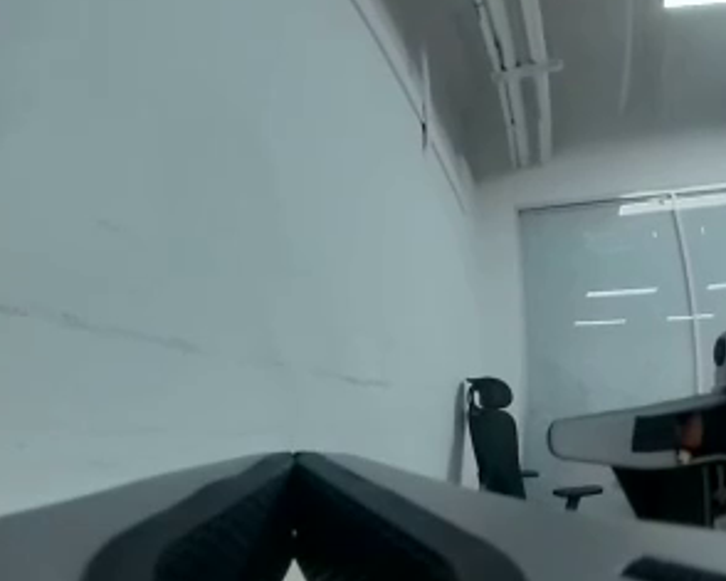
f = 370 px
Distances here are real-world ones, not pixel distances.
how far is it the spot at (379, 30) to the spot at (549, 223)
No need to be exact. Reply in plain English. Going straight from the spot at (379, 30) to the spot at (549, 223) covers 70 in.
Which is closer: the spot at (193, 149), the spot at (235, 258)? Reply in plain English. In this photo, of the spot at (193, 149) and the spot at (235, 258), the one closer to the camera is the spot at (193, 149).
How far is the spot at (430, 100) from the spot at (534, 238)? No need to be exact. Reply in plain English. The distance separating the spot at (430, 100) and the spot at (534, 238) is roughly 47 in.
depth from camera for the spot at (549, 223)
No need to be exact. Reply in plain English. From where the picture was taken, the spot at (549, 223) is about 93 in away.
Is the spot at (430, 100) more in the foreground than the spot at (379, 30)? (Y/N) N
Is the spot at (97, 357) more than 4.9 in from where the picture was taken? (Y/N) Y
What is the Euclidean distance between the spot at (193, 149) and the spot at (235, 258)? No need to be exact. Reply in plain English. Measured in 3D, the distance from the spot at (193, 149) to the spot at (235, 258) is 6 in.
